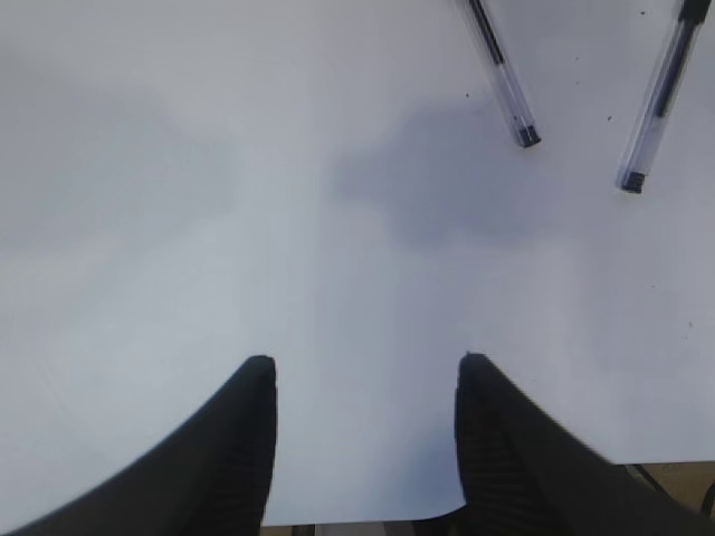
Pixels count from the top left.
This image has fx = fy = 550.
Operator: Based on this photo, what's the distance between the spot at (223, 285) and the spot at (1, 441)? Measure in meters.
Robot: about 0.120 meters
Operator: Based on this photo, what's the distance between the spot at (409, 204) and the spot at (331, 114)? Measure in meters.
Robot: about 0.055 meters
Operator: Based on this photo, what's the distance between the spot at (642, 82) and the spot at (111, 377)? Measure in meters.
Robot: about 0.282 meters
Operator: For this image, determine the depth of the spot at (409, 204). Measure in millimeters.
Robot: about 256 millimeters
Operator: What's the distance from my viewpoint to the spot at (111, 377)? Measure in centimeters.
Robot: about 24.9 centimeters
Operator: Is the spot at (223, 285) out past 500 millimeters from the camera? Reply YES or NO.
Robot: NO
